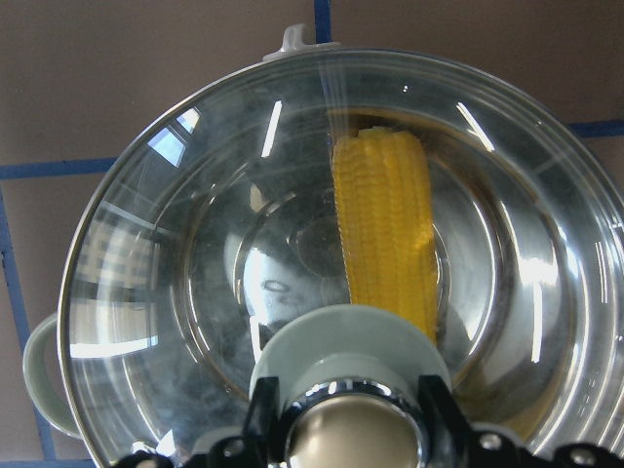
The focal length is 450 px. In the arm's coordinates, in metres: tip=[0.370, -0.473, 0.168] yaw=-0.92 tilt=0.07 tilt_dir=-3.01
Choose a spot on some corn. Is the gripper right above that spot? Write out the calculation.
Corn: pixel (382, 189)
Where the gripper would land: (348, 400)
Gap right in the picture ≈ 0.020 m
Gap up in the picture ≈ 0.070 m
Picture right, in the arm's axes = (cos(yaw), sin(yaw)) = (cos(-0.92), sin(-0.92)) = (0.606, -0.796)
Picture up, in the arm's axes = (-sin(yaw), cos(yaw)) = (0.796, 0.606)
Move = gap right × picture right + gap up × picture up = 0.020 × (0.606, -0.796) + 0.070 × (0.796, 0.606) = (0.068, 0.027) m
Target = tip + move = (0.370, -0.473) + (0.068, 0.027) = (0.438, -0.446) m
Distance to move = √(0.068² + 0.027²) = 0.073 m
Lined up (within 0.02 m)? 0.073 ≥ 0.02, so no
